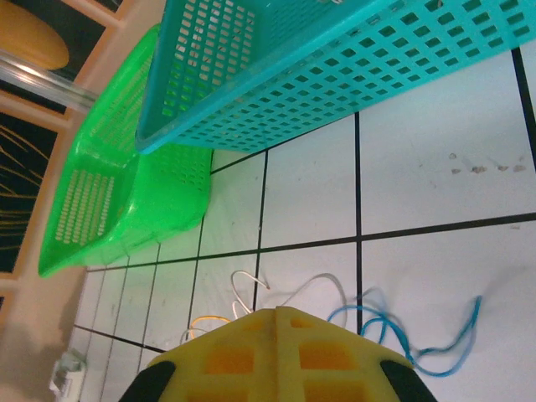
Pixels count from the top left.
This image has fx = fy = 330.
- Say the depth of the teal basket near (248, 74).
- 17.3 cm.
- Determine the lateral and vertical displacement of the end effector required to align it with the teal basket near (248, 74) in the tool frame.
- Left 1.3 cm / up 5.6 cm.
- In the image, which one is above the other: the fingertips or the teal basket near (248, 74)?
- The teal basket near (248, 74).
